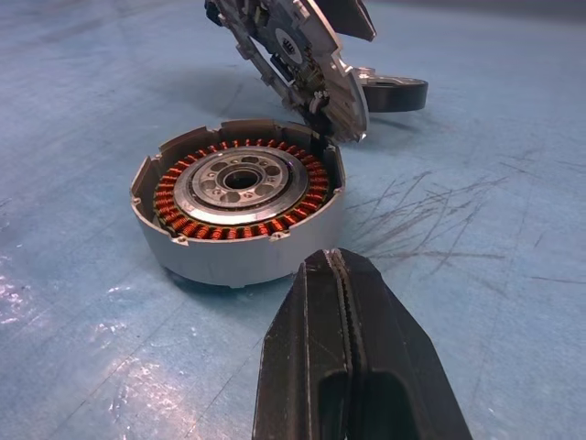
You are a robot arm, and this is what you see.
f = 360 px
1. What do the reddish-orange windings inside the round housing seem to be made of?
Copper wire
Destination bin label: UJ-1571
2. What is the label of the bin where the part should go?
UJ-1571
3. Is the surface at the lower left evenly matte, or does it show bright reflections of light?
It shows bright reflections
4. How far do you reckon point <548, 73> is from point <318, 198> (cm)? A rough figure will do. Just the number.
28
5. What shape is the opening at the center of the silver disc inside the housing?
Round
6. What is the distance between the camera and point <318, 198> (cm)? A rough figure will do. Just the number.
16
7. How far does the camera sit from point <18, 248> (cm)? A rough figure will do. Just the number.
18
